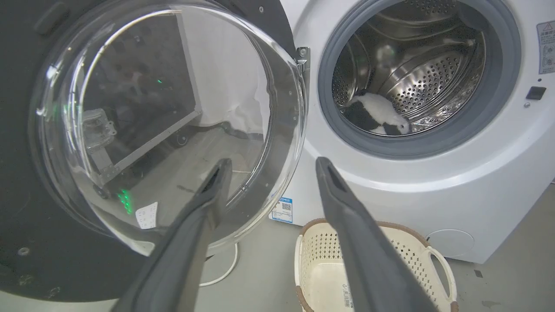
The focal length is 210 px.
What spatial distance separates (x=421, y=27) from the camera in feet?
1.968

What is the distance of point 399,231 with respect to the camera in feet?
1.700

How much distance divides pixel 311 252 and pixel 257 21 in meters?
0.556

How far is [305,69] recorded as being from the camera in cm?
43.2

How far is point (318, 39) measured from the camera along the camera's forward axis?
1.341 ft

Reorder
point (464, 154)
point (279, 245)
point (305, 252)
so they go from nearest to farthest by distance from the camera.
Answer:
point (464, 154) → point (305, 252) → point (279, 245)

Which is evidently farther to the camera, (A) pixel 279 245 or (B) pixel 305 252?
(A) pixel 279 245

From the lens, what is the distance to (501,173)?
404mm

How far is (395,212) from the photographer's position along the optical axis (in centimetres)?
53.7

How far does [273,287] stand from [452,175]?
51.2 cm

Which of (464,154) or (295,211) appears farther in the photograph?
(295,211)

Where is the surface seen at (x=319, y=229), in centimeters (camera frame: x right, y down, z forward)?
(11.2, 20.5, 55.3)

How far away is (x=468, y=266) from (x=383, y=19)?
75.3 cm

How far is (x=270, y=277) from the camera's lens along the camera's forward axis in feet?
1.900

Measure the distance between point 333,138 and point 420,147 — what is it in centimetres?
18.6

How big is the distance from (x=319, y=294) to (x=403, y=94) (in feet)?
2.220

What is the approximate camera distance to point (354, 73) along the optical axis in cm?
75.1

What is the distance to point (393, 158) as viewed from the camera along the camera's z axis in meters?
0.484

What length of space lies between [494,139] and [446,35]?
14.31 inches

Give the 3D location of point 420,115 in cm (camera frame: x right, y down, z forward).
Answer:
(44.2, -10.8, 64.0)

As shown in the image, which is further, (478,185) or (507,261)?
(507,261)

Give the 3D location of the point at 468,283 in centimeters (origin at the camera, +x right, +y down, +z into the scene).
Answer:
(51.0, 35.3, 53.3)

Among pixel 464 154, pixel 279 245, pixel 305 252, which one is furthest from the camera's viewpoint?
pixel 279 245
